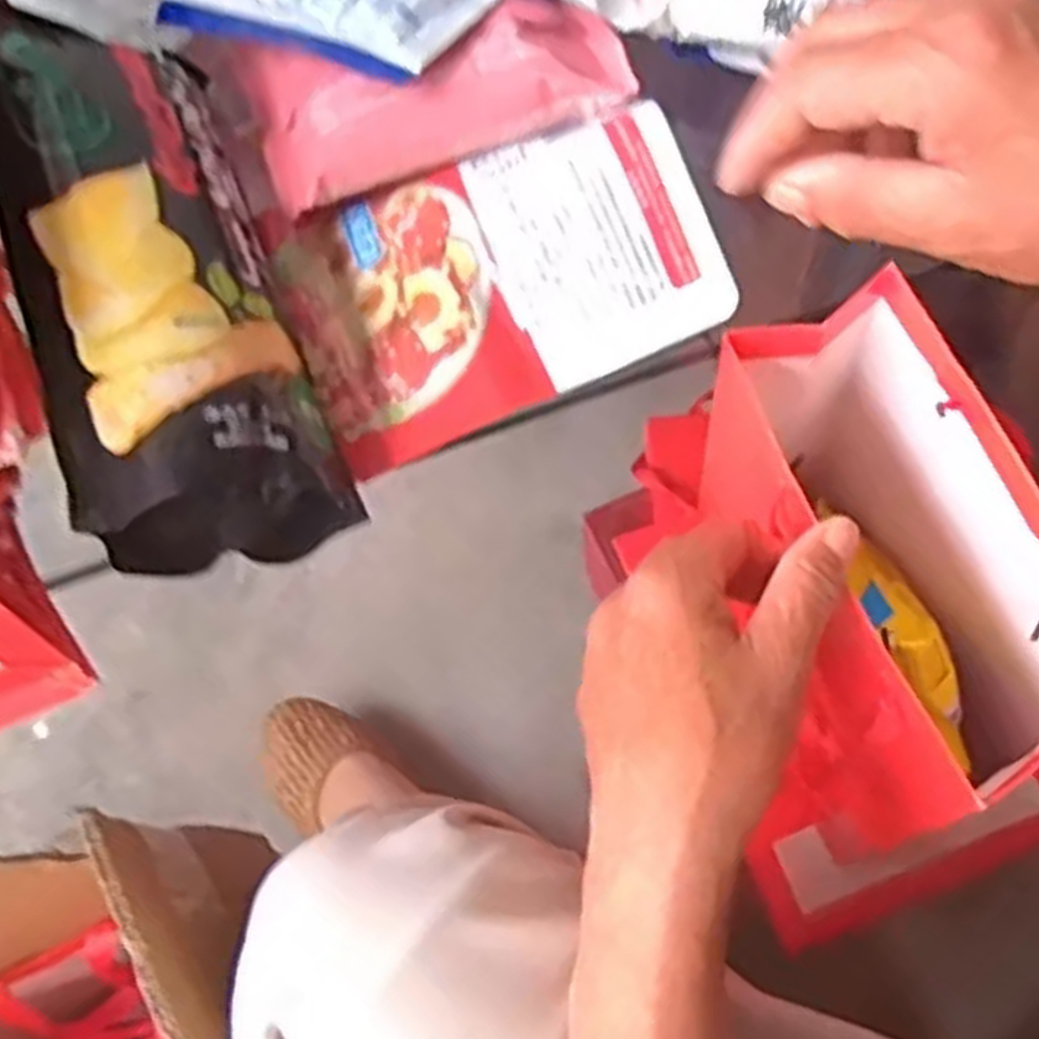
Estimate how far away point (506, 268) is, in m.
0.354
